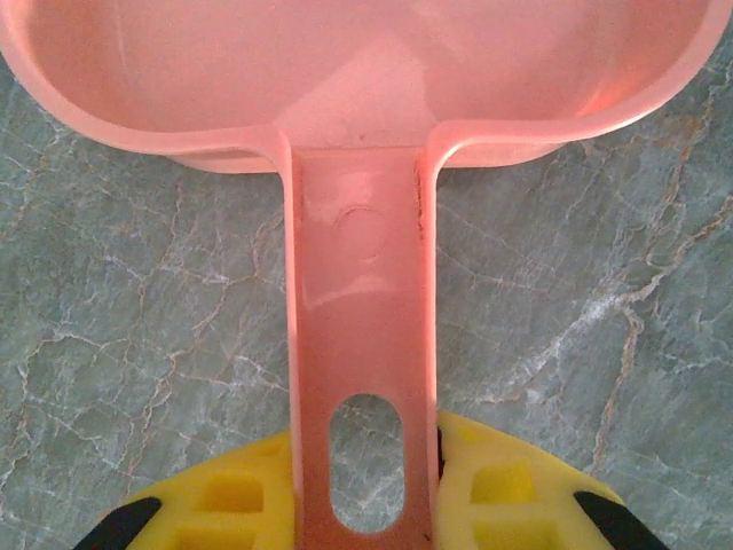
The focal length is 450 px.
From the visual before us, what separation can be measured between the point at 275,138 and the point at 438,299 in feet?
0.211

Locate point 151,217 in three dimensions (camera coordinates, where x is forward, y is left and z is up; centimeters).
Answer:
(12.1, 5.6, 1.6)

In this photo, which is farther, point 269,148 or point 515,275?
point 515,275

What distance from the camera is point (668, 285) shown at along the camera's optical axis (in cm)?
11.9

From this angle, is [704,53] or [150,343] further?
[150,343]

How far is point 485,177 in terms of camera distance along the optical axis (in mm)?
117

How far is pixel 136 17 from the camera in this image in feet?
0.372

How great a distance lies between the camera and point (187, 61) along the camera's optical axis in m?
0.113

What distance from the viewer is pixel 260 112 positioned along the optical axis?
0.114 m

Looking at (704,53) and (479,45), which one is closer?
(704,53)

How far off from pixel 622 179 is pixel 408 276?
73mm

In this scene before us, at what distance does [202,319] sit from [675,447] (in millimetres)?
135

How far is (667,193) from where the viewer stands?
0.116m

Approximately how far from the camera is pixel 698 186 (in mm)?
116

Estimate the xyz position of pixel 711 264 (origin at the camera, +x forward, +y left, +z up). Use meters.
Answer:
(0.118, -0.093, 0.003)

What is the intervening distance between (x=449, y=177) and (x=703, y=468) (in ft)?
0.350

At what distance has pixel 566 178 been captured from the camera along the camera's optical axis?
116 millimetres

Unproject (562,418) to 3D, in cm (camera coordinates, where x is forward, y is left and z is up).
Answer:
(12.3, -5.6, -3.9)

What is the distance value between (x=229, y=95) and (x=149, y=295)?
0.189 feet

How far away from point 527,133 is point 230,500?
0.256ft

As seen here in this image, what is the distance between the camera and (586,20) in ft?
0.361
